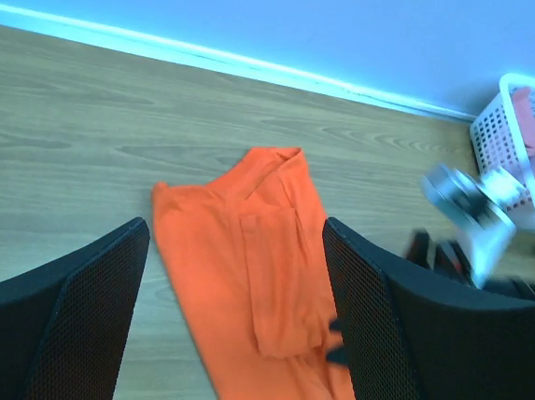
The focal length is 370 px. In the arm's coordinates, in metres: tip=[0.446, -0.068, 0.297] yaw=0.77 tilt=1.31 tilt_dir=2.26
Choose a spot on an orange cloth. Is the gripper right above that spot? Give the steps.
Orange cloth: pixel (239, 236)
Where the gripper would land: (161, 300)
Gap right in the picture ≈ 0.084 m
Gap up in the picture ≈ 0.077 m
Picture right, in the arm's axes = (cos(yaw), sin(yaw)) = (cos(0.77), sin(0.77)) = (0.718, 0.696)
Picture up, in the arm's axes = (-sin(yaw), cos(yaw)) = (-0.696, 0.718)
Move = gap right * picture right + gap up * picture up = 0.084 * (0.718, 0.696) + 0.077 * (-0.696, 0.718) = (0.007, 0.114) m
Goal = tip + move = (0.446, -0.068) + (0.007, 0.114) = (0.453, 0.046) m
Length of the move = sqrt(0.007^2 + 0.114^2) = 0.114 m
Lined up (within 0.02 m)? 0.114 >= 0.02, so no
